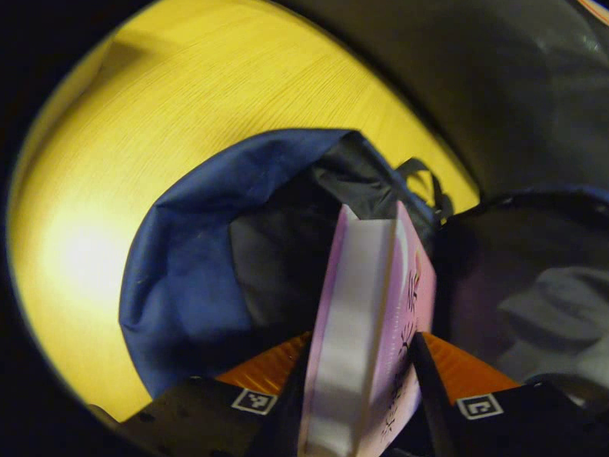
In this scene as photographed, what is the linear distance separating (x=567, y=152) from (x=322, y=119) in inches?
14.06

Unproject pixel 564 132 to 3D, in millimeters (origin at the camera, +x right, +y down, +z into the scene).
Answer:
(331, -163, 164)

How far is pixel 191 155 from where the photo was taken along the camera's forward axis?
16.0 centimetres

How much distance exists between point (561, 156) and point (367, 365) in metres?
0.419

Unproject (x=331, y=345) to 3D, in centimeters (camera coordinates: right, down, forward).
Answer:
(0.8, 5.1, 8.6)

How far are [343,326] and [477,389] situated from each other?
6.1 cm

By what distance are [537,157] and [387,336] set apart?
0.408 metres

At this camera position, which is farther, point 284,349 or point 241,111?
point 241,111

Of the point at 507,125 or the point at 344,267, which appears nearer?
the point at 344,267

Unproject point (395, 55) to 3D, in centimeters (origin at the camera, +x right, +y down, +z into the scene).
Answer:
(9.6, -26.7, 23.5)

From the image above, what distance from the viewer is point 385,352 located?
0.252ft

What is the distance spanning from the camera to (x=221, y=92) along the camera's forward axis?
17.1 cm

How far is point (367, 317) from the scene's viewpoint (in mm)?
84

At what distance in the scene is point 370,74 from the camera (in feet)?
0.851

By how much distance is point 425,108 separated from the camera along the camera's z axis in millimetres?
311

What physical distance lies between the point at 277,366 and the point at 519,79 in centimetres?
37.5

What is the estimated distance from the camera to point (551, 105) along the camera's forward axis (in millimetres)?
148

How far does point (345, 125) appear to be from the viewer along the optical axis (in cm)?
23.3

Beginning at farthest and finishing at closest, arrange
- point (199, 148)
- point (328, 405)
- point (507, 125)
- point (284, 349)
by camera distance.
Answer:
point (507, 125), point (199, 148), point (284, 349), point (328, 405)

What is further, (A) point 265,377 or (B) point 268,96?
(B) point 268,96

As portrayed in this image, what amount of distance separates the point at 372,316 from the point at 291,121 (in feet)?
0.624

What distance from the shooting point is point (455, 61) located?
0.192 m

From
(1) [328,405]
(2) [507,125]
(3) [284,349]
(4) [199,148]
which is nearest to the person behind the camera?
(1) [328,405]
